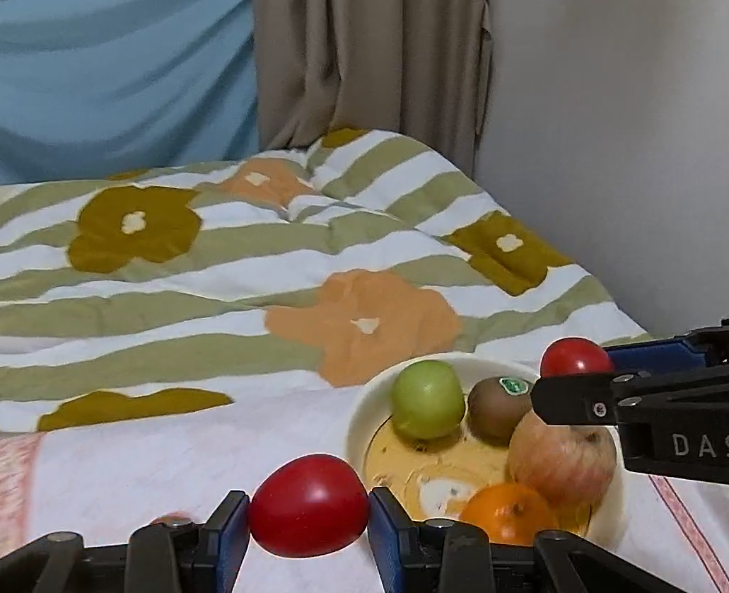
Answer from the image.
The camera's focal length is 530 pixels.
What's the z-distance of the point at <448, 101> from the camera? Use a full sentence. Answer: Seen from the camera, the point at <448, 101> lies at a depth of 143.6 cm.
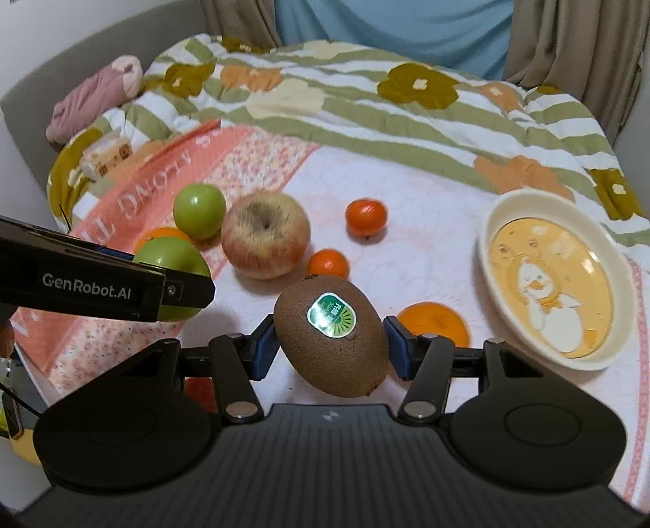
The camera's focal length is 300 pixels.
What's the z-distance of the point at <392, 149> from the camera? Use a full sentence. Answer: Seen from the camera, the point at <392, 149> lies at a depth of 66.3 cm.
